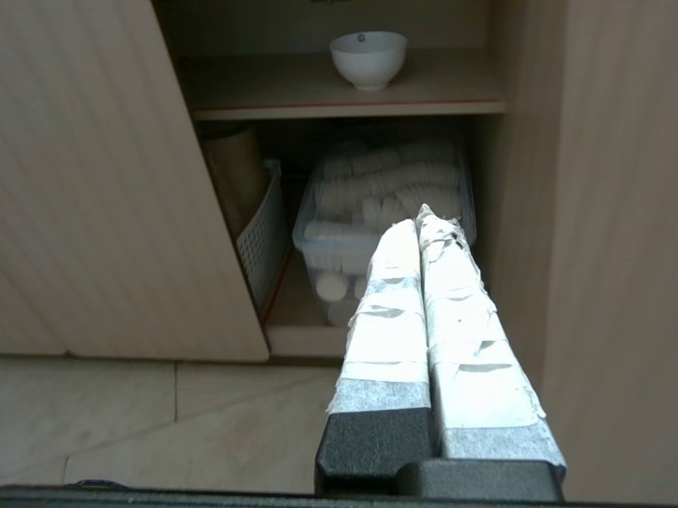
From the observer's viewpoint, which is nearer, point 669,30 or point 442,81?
point 669,30

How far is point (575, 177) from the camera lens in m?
0.365

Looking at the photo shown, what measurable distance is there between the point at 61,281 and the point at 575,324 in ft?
2.635

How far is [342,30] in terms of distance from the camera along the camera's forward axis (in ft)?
2.740

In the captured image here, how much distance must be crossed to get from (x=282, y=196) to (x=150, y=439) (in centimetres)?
57.9

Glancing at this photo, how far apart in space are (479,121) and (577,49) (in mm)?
477

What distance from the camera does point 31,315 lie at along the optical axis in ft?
2.914

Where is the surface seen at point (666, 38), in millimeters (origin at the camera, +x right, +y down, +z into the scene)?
(182, -120, 235)

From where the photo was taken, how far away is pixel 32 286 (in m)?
0.831

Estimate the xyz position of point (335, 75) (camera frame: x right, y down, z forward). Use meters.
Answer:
(-0.005, -0.295, 0.755)

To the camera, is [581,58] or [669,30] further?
[581,58]

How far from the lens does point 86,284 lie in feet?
2.653

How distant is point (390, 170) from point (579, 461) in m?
0.636

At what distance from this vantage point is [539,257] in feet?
1.535

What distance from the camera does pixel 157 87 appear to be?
1.817 ft

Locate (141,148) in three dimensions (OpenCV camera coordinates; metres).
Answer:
(-0.254, -0.137, 0.611)

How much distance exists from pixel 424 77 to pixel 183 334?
0.620 meters

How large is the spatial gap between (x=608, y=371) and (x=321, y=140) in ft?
2.792

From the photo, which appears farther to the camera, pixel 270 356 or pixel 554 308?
pixel 270 356

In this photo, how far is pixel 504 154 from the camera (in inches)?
23.05

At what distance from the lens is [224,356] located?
2.927 ft

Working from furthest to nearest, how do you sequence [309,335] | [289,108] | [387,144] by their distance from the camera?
[387,144], [309,335], [289,108]

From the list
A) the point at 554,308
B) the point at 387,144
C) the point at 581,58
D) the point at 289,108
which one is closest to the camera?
the point at 581,58
